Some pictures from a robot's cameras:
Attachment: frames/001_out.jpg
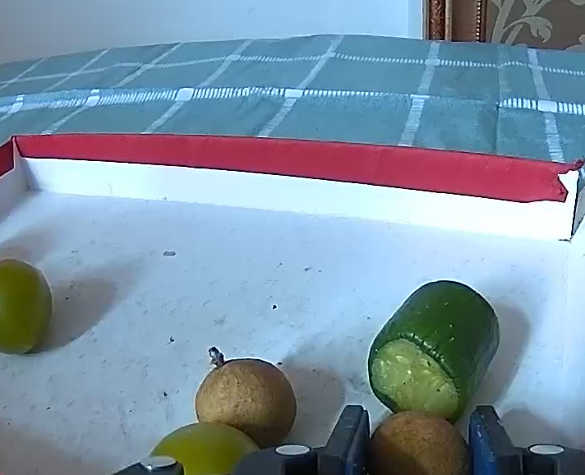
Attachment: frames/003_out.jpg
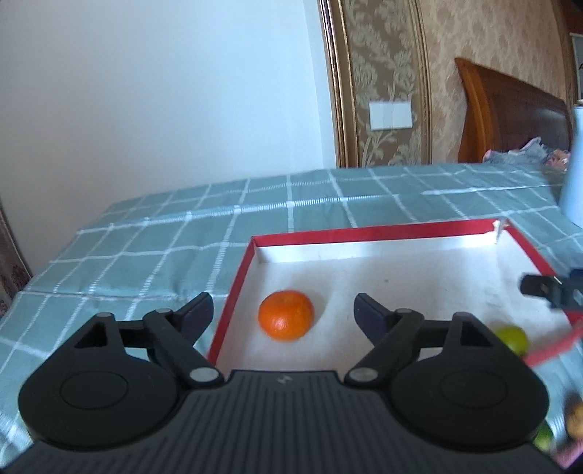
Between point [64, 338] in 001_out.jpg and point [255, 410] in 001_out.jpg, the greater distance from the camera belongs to point [64, 338] in 001_out.jpg.
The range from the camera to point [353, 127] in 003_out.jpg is 75.3 centimetres.
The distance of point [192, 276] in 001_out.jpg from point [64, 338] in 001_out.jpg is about 5.9 centimetres.
